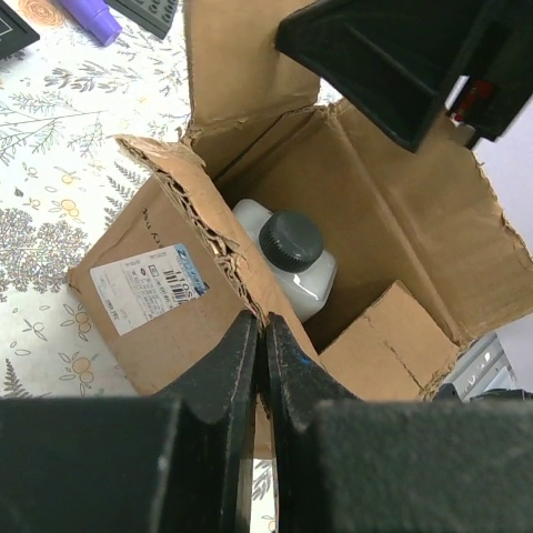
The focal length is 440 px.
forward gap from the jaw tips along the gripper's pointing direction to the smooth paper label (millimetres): 61
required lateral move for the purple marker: left
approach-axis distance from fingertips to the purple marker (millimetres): 362
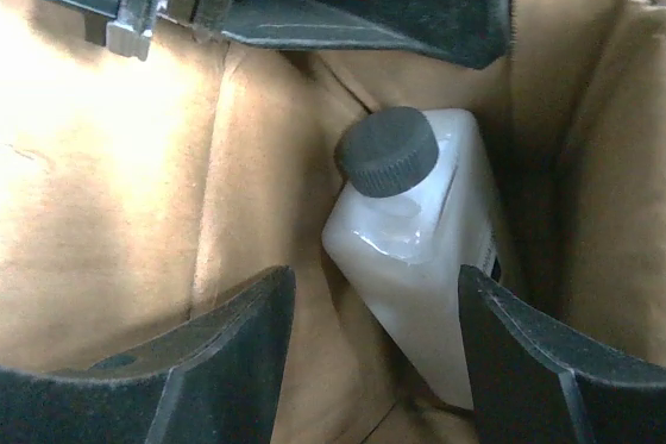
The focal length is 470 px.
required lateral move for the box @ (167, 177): left
